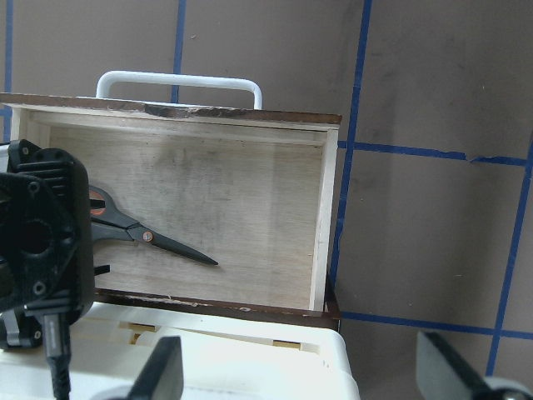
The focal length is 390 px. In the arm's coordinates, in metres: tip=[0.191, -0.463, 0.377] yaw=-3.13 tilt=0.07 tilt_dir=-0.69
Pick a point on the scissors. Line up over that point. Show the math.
Scissors: pixel (110, 224)
Where the gripper would land: (293, 240)
Error right in the image ≈ -0.196 m
Error up in the image ≈ 0.022 m
Image right, in the arm's axes = (cos(yaw), sin(yaw)) = (cos(-3.13), sin(-3.13)) = (-1.000, -0.012)
Image up, in the arm's axes = (-sin(yaw), cos(yaw)) = (0.012, -1.000)
Move = error right × image right + error up × image up = -0.196 × (-1.000, -0.012) + 0.022 × (0.012, -1.000) = (0.196, -0.020) m
Target = tip + move = (0.191, -0.463) + (0.196, -0.020) = (0.387, -0.483) m
Distance to move = √(0.196² + (-0.020)²) = 0.197 m
Lined up to begin with (within 0.02 m)? 0.197 ≥ 0.02, so no
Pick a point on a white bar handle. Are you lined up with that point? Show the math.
White bar handle: pixel (112, 77)
Where the gripper would land: (293, 240)
Error right in the image ≈ -0.176 m
Error up in the image ≈ 0.171 m
Image right, in the arm's axes = (cos(yaw), sin(yaw)) = (cos(-3.13), sin(-3.13)) = (-1.000, -0.012)
Image up, in the arm's axes = (-sin(yaw), cos(yaw)) = (0.012, -1.000)
Move = error right × image right + error up × image up = -0.176 × (-1.000, -0.012) + 0.171 × (0.012, -1.000) = (0.178, -0.169) m
Target = tip + move = (0.191, -0.463) + (0.178, -0.169) = (0.369, -0.632) m
Distance to move = √(0.178² + (-0.169)²) = 0.245 m
Lined up (within 0.02 m)? 0.245 ≥ 0.02, so no
